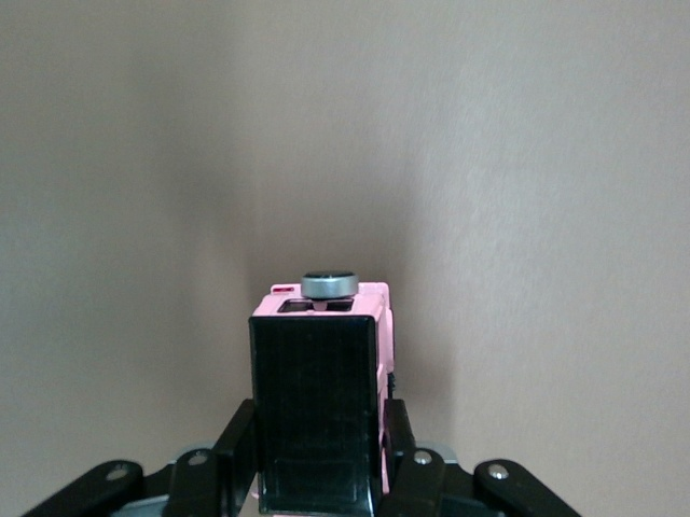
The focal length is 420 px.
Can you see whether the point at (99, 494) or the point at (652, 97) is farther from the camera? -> point at (652, 97)
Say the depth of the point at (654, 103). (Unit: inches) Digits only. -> 6.0
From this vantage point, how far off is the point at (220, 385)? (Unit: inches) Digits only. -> 7.3
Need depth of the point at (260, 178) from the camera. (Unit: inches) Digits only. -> 6.8
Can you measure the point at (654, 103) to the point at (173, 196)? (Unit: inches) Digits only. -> 7.6
